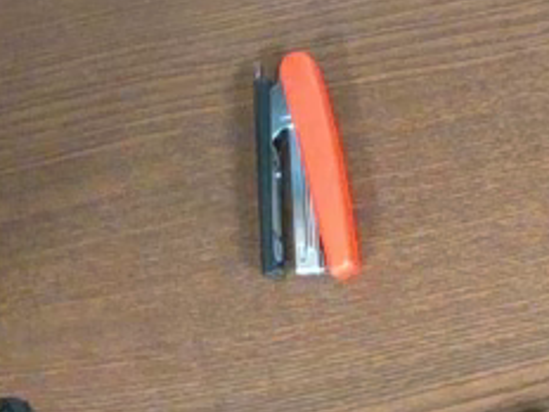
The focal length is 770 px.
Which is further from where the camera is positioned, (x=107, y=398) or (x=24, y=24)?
(x=24, y=24)

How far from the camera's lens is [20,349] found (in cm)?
38.8

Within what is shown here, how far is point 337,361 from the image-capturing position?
1.115ft

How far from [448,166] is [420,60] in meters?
0.06

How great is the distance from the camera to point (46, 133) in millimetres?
412

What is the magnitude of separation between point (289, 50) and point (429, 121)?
0.08 meters

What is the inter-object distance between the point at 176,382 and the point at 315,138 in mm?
125

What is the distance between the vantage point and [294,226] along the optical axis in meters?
0.34

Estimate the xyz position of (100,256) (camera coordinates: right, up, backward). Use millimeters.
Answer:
(-79, -23, -387)

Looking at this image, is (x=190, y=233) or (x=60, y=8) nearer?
(x=190, y=233)

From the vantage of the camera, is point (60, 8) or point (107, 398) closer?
point (107, 398)

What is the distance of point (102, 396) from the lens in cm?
37.0

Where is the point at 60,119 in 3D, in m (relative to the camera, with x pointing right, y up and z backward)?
(-0.105, 0.044, -0.412)

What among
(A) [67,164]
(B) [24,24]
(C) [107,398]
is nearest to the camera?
(C) [107,398]

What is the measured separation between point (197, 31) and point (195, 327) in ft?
0.48

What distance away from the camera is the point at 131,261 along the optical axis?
1.251 feet

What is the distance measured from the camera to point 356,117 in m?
0.36

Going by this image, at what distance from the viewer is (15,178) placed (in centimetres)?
41.2

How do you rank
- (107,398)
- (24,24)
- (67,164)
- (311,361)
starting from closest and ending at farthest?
1. (311,361)
2. (107,398)
3. (67,164)
4. (24,24)

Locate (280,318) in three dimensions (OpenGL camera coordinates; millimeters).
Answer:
(4, -50, -352)

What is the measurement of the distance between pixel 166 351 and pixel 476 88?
18.5 cm

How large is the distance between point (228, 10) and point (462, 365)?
210 millimetres

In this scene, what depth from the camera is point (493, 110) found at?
343mm
